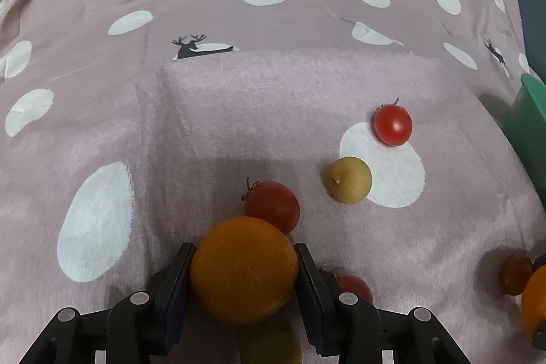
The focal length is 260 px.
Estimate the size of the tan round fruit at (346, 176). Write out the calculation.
Physical size: about 2.7 cm
Endpoints: (339, 158), (358, 202)
Size in pixels = sqrt((358 - 339)^2 + (202 - 158)^2) = 48 px
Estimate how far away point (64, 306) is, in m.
0.105
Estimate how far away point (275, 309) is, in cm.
8.9
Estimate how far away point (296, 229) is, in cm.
13.8
